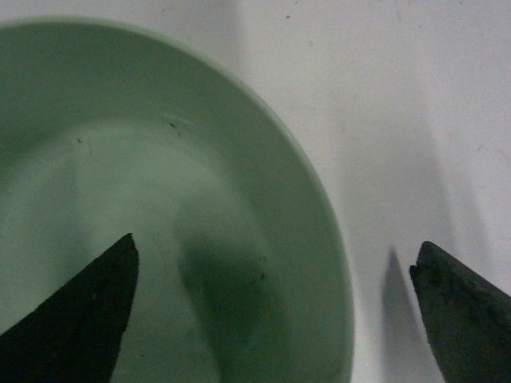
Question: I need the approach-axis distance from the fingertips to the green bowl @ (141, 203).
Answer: 0.019 m.

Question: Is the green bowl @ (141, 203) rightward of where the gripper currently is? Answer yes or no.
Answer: No.

